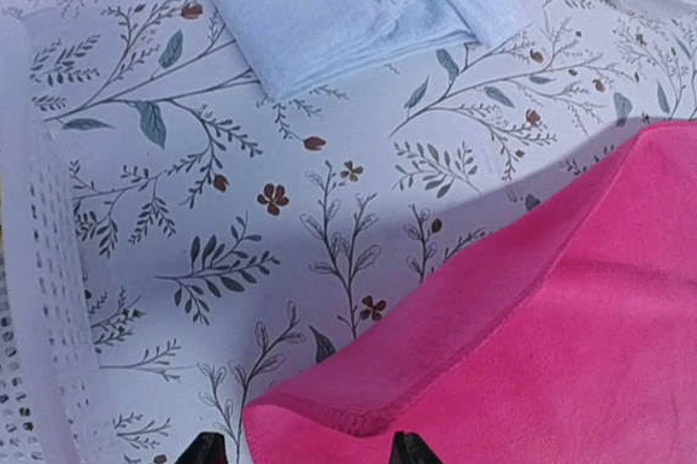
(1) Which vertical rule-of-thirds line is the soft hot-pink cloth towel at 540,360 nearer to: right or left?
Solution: right
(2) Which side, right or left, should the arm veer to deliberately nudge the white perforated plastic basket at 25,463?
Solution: left
